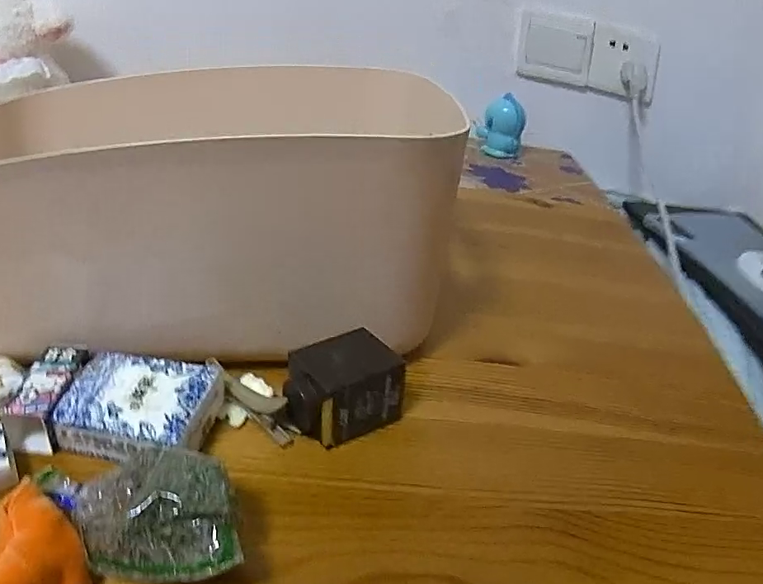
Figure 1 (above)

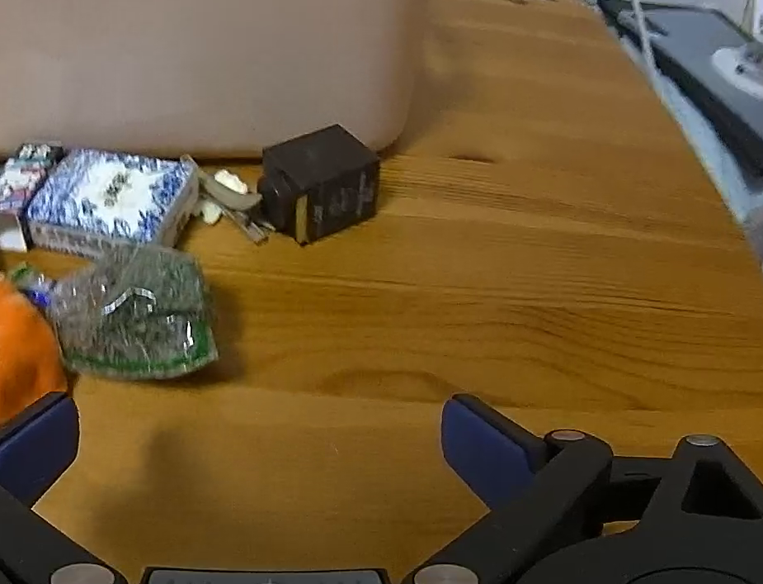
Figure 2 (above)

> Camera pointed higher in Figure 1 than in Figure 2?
yes
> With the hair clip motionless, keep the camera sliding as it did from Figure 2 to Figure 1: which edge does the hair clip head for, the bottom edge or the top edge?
the bottom edge
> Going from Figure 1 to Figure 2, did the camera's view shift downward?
yes
